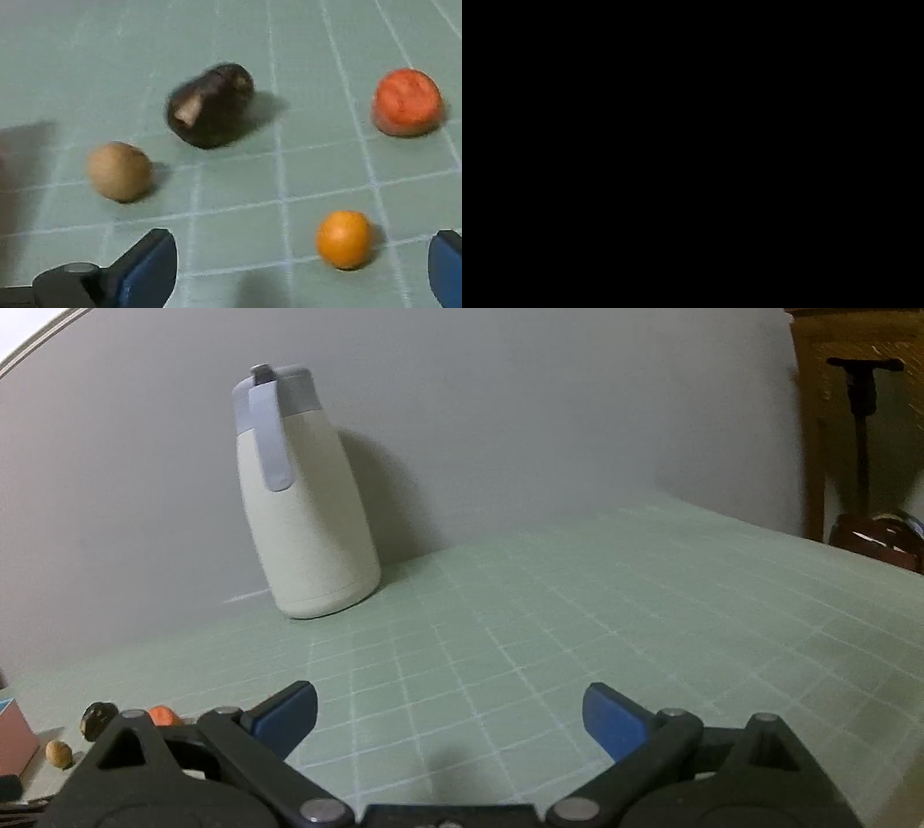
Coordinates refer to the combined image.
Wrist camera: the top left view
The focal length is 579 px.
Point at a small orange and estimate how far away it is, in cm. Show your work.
Location: (344, 239)
Opposite edges: (316, 240), (375, 240)
Size in the image = 375 - 316 = 59 px
Actual size ≈ 2.0 cm
Distance from the camera = focal length × actual size / size in the image = 579 × 2.0 / 59 = 19.6 cm
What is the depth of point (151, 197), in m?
0.245
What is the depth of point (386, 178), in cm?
23.3
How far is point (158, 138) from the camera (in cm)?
28.5
